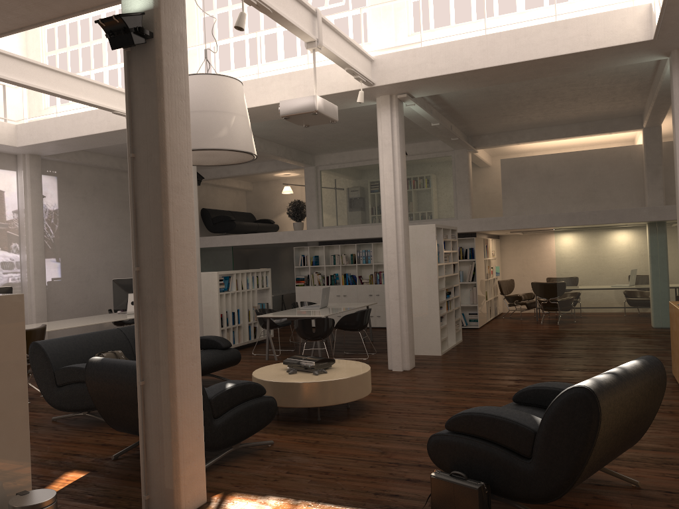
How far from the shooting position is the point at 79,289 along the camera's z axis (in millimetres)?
16165

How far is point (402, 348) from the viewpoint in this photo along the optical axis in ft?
34.9

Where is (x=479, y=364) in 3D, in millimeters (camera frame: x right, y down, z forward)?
(2581, 2041, 10872)

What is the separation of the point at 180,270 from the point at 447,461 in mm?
2716

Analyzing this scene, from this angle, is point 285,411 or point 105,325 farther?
point 105,325

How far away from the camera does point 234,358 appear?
1012 centimetres

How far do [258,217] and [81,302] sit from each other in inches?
353

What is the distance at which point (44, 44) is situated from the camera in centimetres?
1478

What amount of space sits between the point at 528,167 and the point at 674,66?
24.5 ft

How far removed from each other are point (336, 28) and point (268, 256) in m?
15.7

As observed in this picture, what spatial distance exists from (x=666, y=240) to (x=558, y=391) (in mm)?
10616

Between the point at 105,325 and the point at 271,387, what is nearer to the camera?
the point at 271,387

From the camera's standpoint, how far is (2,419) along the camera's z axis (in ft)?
14.2

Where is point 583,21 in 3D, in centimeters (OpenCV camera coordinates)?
(361, -344, 868)

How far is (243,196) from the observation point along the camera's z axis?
78.2ft

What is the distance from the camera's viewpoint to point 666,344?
40.0 ft

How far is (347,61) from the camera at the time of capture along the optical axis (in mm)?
8905

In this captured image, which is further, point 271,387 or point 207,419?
point 271,387

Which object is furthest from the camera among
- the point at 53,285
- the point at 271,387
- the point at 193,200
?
the point at 53,285

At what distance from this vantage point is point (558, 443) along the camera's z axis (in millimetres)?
4142

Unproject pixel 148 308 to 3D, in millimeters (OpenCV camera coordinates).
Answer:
(-1588, 449, 4881)

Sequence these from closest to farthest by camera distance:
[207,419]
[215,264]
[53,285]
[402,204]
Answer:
1. [207,419]
2. [402,204]
3. [53,285]
4. [215,264]

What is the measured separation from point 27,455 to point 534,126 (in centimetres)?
1421
